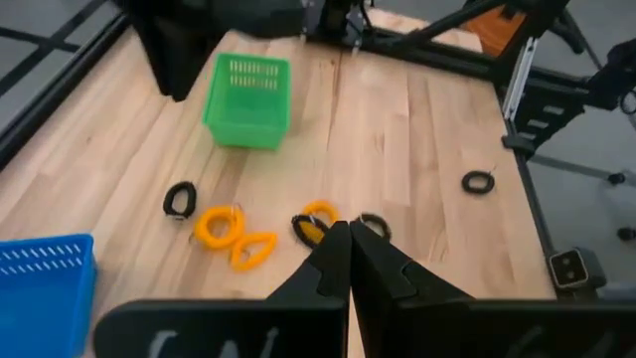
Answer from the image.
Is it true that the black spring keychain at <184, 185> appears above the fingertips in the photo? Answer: yes
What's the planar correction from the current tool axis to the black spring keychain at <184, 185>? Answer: left by 18.6 centimeters, then down by 8.9 centimeters
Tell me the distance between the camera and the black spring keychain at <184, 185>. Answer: roughly 41.2 centimeters
